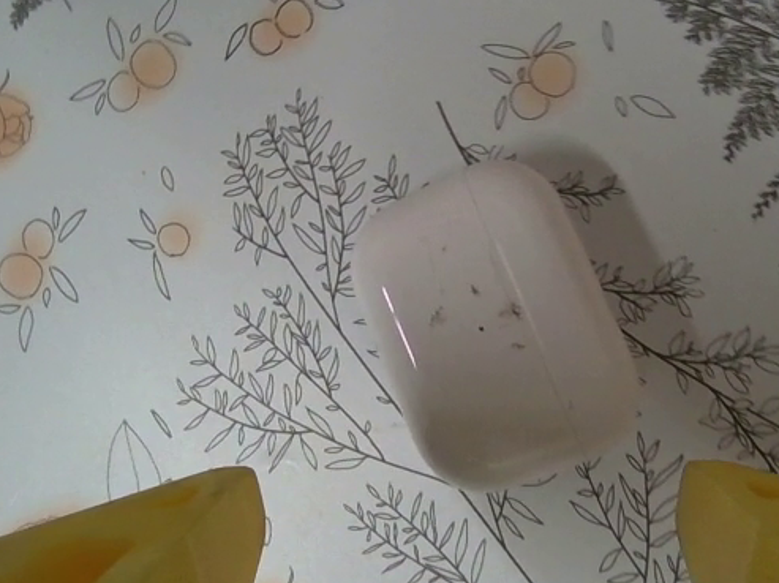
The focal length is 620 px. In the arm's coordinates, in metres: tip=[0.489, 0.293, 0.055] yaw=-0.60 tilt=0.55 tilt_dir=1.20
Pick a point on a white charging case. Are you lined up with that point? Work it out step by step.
White charging case: pixel (498, 323)
Where the gripper would land: (483, 465)
Offset right in the picture ≈ 0.003 m
Offset up in the picture ≈ 0.025 m
Picture right, in the arm's axes = (cos(yaw), sin(yaw)) = (cos(-0.60), sin(-0.60)) = (0.825, -0.565)
Picture up, in the arm's axes = (-sin(yaw), cos(yaw)) = (0.565, 0.825)
Move = offset right * picture right + offset up * picture up = 0.003 * (0.825, -0.565) + 0.025 * (0.565, 0.825) = (0.017, 0.019) m
Target = tip + move = (0.489, 0.293) + (0.017, 0.019) = (0.506, 0.312) m
Distance to move = sqrt(0.017^2 + 0.019^2) = 0.025 m
Lined up (within 0.02 m)? 0.025 >= 0.02, so no
